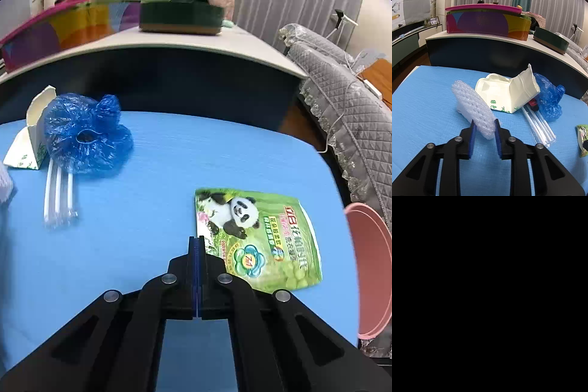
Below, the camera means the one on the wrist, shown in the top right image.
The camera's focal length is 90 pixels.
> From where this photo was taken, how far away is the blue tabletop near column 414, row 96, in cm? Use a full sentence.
The blue tabletop near column 414, row 96 is at a depth of 16.8 cm.
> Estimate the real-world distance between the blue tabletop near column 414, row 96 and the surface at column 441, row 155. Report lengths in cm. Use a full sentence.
A straight line from the blue tabletop near column 414, row 96 to the surface at column 441, row 155 would be 18.2 cm long.
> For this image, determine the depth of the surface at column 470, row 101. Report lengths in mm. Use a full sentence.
The camera is separated from the surface at column 470, row 101 by 116 mm.
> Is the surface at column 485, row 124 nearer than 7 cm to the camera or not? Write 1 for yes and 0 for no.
0
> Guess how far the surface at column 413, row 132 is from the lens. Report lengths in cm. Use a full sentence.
From the lens, the surface at column 413, row 132 is about 11.7 cm away.
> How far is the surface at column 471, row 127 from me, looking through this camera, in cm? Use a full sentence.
From the lens, the surface at column 471, row 127 is about 9.6 cm away.
